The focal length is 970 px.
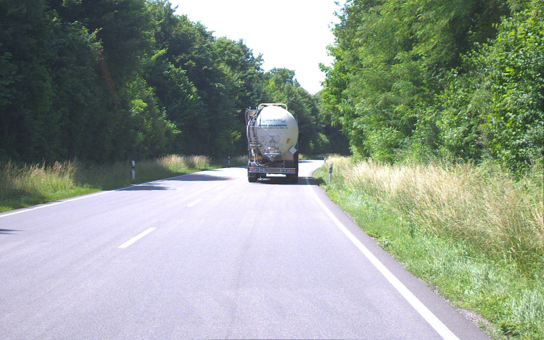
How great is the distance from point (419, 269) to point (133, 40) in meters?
44.0

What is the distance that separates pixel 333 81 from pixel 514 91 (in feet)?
143

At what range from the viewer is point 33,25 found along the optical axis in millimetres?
41250

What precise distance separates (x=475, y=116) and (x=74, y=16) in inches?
1168

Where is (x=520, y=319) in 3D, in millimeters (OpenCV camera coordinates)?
(2255, 1365, 8742)

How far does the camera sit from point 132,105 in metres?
60.5

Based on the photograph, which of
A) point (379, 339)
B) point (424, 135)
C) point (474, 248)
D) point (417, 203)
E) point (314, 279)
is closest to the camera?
point (379, 339)

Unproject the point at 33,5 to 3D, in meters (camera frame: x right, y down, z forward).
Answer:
(-9.43, -6.39, 38.73)

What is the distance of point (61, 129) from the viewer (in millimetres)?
44983

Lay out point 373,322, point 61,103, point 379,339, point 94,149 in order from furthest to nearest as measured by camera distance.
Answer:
point 94,149, point 61,103, point 373,322, point 379,339

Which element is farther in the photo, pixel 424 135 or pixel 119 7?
pixel 119 7

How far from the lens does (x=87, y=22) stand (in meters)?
50.7

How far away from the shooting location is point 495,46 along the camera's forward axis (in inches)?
1002

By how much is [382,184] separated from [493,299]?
61.0ft

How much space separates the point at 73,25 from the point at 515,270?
4240 centimetres

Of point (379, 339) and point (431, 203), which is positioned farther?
point (431, 203)

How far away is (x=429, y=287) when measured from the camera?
36.5 ft

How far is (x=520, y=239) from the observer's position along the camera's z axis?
11224mm

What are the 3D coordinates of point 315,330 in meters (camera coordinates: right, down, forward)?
(0.39, 1.40, 8.36)

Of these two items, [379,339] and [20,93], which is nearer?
[379,339]

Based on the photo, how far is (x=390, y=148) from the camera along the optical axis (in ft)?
152

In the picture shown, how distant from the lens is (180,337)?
26.4 ft

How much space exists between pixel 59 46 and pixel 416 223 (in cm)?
3210
